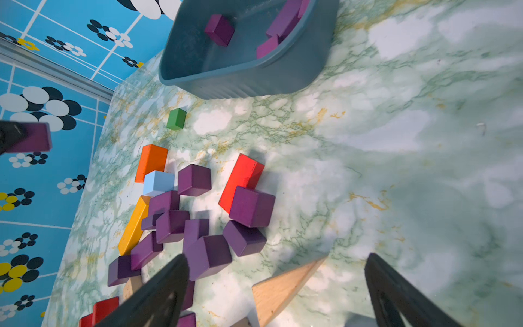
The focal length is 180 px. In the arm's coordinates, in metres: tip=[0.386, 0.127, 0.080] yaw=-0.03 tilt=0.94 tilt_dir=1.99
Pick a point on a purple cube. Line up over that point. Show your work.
Purple cube: pixel (246, 240)
Where the gripper would land: (315, 252)
Error right in the image ≈ -0.051 m
Error up in the image ≈ 0.008 m
Image right, in the arm's axes = (cos(yaw), sin(yaw)) = (cos(-0.03), sin(-0.03)) = (1.000, -0.030)
Image up, in the arm's axes = (-sin(yaw), cos(yaw)) = (0.030, 1.000)
Move = error right * image right + error up * image up = -0.051 * (1.000, -0.030) + 0.008 * (0.030, 1.000) = (-0.051, 0.010) m
Goal = tip + move = (0.386, 0.127) + (-0.051, 0.010) = (0.335, 0.137) m
Distance to move = sqrt((-0.051)^2 + 0.010^2) = 0.052 m
Lined up to begin with (within 0.02 m)? 0.052 >= 0.02, so no
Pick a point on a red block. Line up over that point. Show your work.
Red block: pixel (248, 169)
Where the gripper would land: (315, 252)
Error right in the image ≈ -0.062 m
Error up in the image ≈ 0.072 m
Image right, in the arm's axes = (cos(yaw), sin(yaw)) = (cos(-0.03), sin(-0.03)) = (1.000, -0.030)
Image up, in the arm's axes = (-sin(yaw), cos(yaw)) = (0.030, 1.000)
Move = error right * image right + error up * image up = -0.062 * (1.000, -0.030) + 0.072 * (0.030, 1.000) = (-0.060, 0.074) m
Goal = tip + move = (0.386, 0.127) + (-0.060, 0.074) = (0.326, 0.201) m
Distance to move = sqrt((-0.060)^2 + 0.074^2) = 0.095 m
Lined up to begin with (within 0.02 m)? 0.095 >= 0.02, so no
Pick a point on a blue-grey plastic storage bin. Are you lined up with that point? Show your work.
Blue-grey plastic storage bin: pixel (215, 72)
Where the gripper would land: (315, 252)
Error right in the image ≈ -0.067 m
Error up in the image ≈ 0.151 m
Image right, in the arm's axes = (cos(yaw), sin(yaw)) = (cos(-0.03), sin(-0.03)) = (1.000, -0.030)
Image up, in the arm's axes = (-sin(yaw), cos(yaw)) = (0.030, 1.000)
Move = error right * image right + error up * image up = -0.067 * (1.000, -0.030) + 0.151 * (0.030, 1.000) = (-0.062, 0.153) m
Goal = tip + move = (0.386, 0.127) + (-0.062, 0.153) = (0.324, 0.280) m
Distance to move = sqrt((-0.062)^2 + 0.153^2) = 0.165 m
Lined up (within 0.02 m)? 0.165 >= 0.02, so no
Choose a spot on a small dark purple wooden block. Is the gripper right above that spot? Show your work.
Small dark purple wooden block: pixel (120, 273)
Where the gripper would land: (315, 252)
Error right in the image ≈ -0.280 m
Error up in the image ≈ -0.039 m
Image right, in the arm's axes = (cos(yaw), sin(yaw)) = (cos(-0.03), sin(-0.03)) = (1.000, -0.030)
Image up, in the arm's axes = (-sin(yaw), cos(yaw)) = (0.030, 1.000)
Move = error right * image right + error up * image up = -0.280 * (1.000, -0.030) + (-0.039) * (0.030, 1.000) = (-0.281, -0.031) m
Goal = tip + move = (0.386, 0.127) + (-0.281, -0.031) = (0.105, 0.096) m
Distance to move = sqrt((-0.281)^2 + (-0.031)^2) = 0.283 m
Lined up (within 0.02 m)? 0.283 >= 0.02, so no
